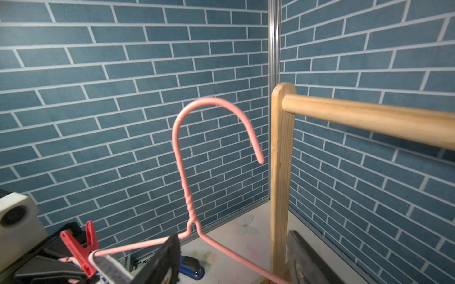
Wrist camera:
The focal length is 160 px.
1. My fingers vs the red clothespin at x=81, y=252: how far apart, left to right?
left by 17.3 centimeters
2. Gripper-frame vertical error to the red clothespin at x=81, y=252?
down by 9.7 centimeters
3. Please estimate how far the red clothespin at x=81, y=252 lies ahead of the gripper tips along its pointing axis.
~5.1 centimeters
